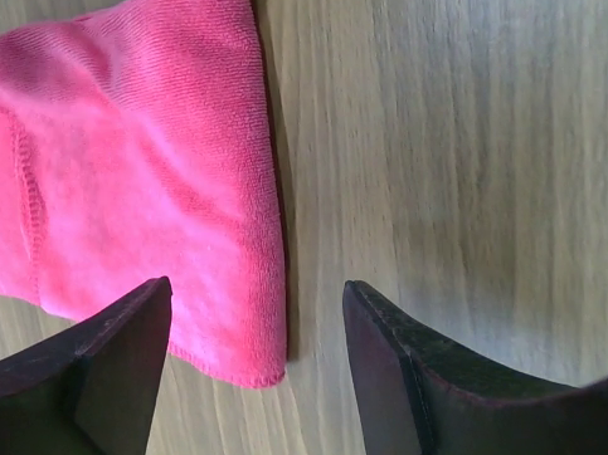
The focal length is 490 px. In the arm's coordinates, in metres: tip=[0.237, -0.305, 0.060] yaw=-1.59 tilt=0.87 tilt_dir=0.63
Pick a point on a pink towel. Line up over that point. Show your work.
Pink towel: pixel (102, 165)
Going straight down, the gripper lands at: (326, 255)
Gap right in the picture ≈ -0.120 m
Gap up in the picture ≈ 0.028 m
Picture right, in the arm's axes = (cos(yaw), sin(yaw)) = (cos(-1.59), sin(-1.59)) = (-0.019, -1.000)
Picture up, in the arm's axes = (-sin(yaw), cos(yaw)) = (1.000, -0.019)
Move = gap right · picture right + gap up · picture up = -0.120 · (-0.019, -1.000) + 0.028 · (1.000, -0.019) = (0.030, 0.119) m
Goal = tip + move = (0.237, -0.305) + (0.030, 0.119) = (0.267, -0.186) m
Distance to move = √(0.030² + 0.119²) = 0.123 m
Already lined up (within 0.02 m)? 0.123 ≥ 0.02, so no
